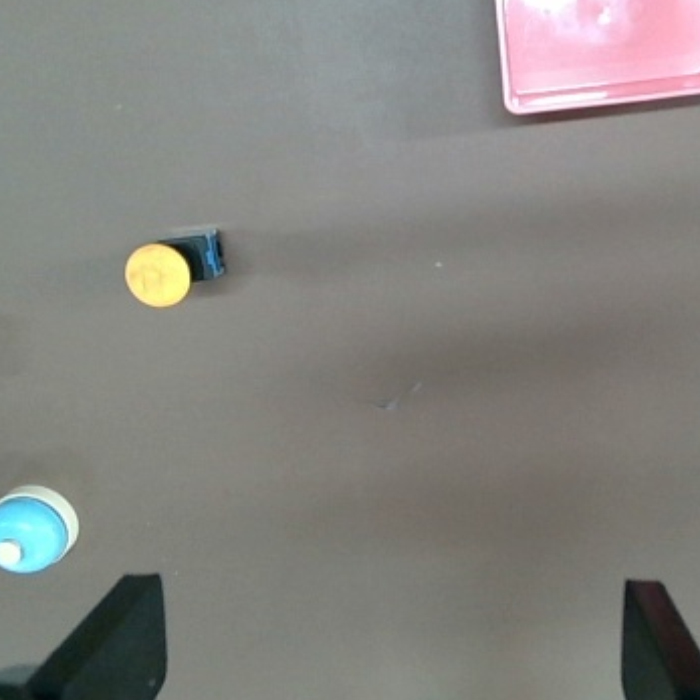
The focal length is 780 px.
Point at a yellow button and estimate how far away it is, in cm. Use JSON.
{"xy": [158, 277], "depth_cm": 46.9}
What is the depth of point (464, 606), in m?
0.623
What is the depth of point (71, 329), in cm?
56.0
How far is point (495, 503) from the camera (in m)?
0.596
